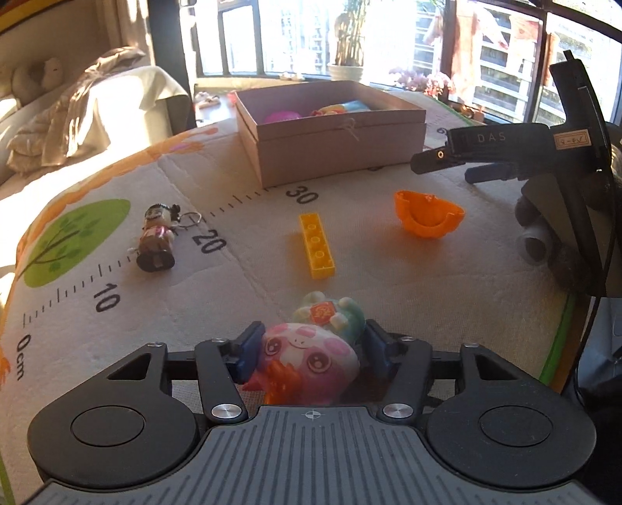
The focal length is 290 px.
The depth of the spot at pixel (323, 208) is 26.1 cm.
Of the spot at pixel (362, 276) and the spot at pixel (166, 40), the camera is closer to the spot at pixel (362, 276).
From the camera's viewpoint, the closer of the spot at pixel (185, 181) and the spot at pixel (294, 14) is the spot at pixel (185, 181).
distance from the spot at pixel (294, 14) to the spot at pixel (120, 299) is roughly 318.4 cm
